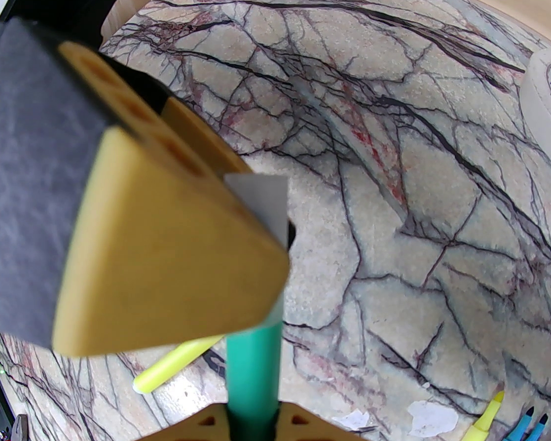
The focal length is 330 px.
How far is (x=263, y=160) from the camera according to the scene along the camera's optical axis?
9.71 inches

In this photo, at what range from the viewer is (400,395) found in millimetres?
167

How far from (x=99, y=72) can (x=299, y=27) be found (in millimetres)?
300

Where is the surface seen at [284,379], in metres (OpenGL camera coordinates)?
(0.007, -0.098, -0.190)

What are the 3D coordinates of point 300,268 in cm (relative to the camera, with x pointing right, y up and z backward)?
(1.6, -3.1, -21.2)

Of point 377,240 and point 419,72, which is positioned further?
point 419,72

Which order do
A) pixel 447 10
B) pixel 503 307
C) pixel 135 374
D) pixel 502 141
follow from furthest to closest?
pixel 447 10 → pixel 135 374 → pixel 502 141 → pixel 503 307

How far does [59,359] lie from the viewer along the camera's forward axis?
243 millimetres

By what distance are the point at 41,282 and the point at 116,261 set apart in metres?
0.013

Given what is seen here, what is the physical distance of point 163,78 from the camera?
1.056 feet

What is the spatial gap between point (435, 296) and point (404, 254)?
0.034 m

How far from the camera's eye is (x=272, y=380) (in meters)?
0.077

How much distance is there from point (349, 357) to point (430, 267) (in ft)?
0.242

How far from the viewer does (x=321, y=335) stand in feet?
0.635

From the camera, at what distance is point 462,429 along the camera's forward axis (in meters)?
0.145

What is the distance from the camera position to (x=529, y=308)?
0.157m

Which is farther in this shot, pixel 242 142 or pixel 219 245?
pixel 242 142
